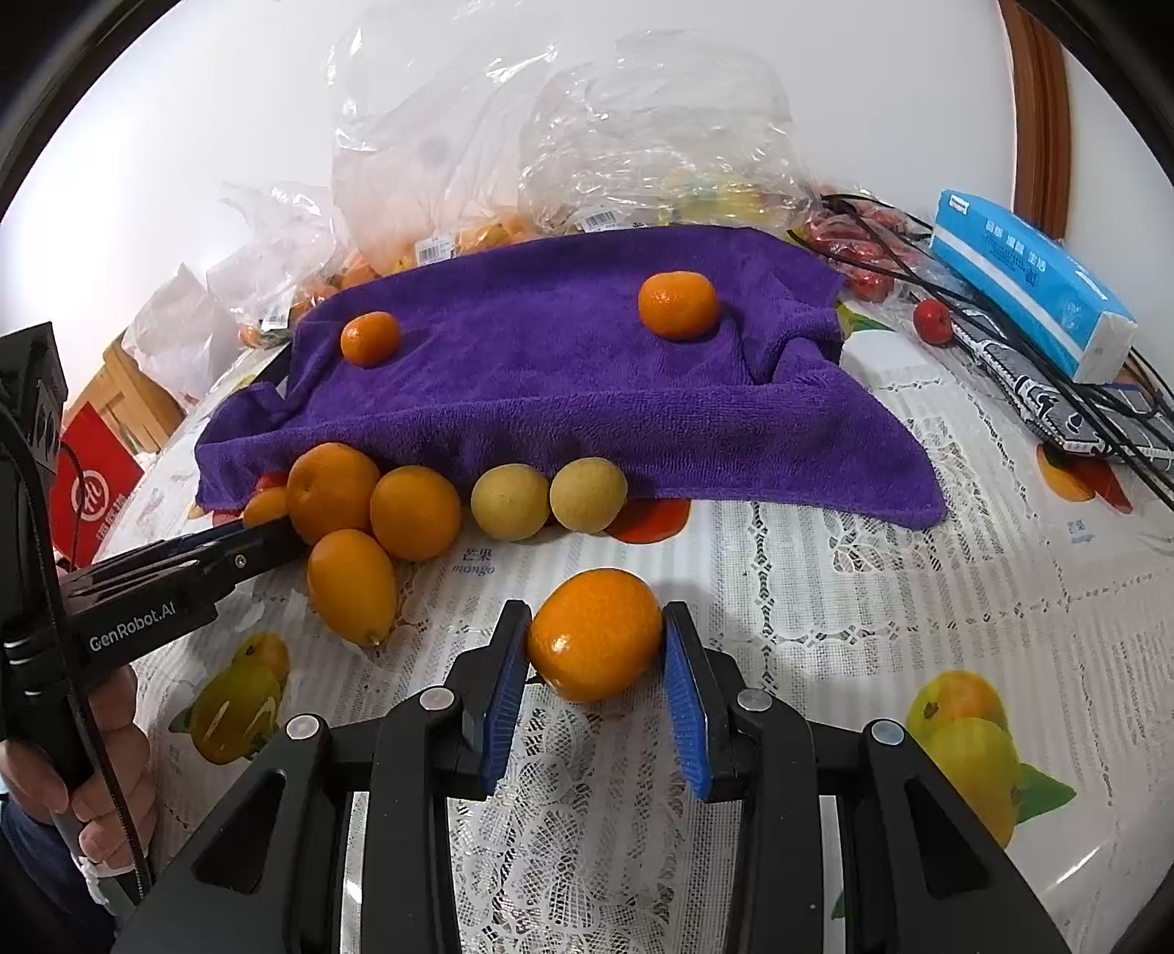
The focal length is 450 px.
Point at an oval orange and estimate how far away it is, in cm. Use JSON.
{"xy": [595, 643], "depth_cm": 9.8}
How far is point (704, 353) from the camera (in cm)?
20.0
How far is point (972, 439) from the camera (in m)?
0.15
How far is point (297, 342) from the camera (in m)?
0.27
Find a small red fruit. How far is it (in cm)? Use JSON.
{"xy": [932, 319], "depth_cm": 19.1}
